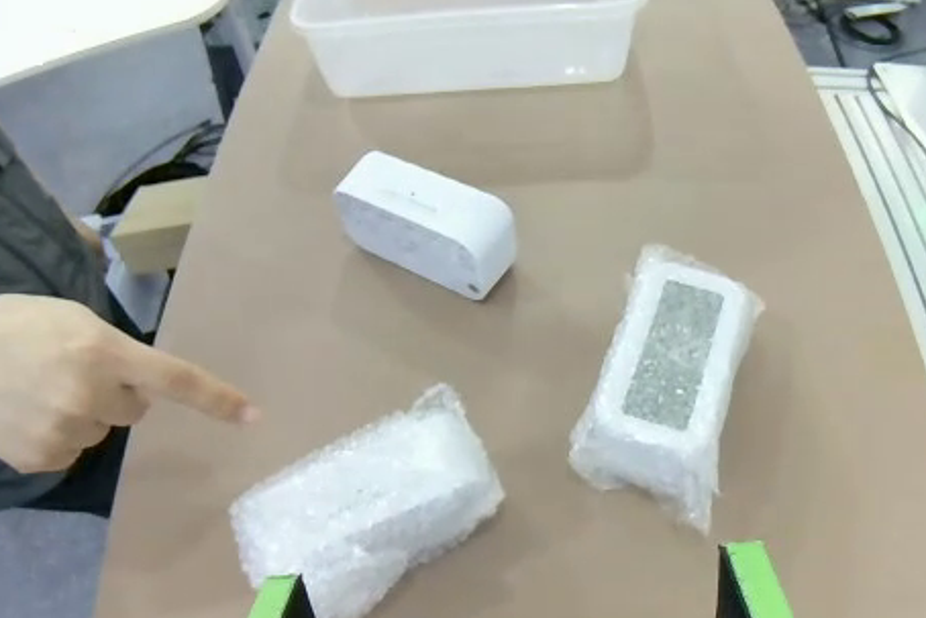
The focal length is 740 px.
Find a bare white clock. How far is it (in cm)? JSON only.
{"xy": [429, 223], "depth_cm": 50.2}
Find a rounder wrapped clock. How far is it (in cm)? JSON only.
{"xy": [368, 504], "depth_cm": 38.7}
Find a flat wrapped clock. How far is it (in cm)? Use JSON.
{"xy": [667, 374], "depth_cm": 44.1}
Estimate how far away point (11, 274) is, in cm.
52.2
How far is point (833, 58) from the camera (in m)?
2.116
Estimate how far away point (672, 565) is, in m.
0.436
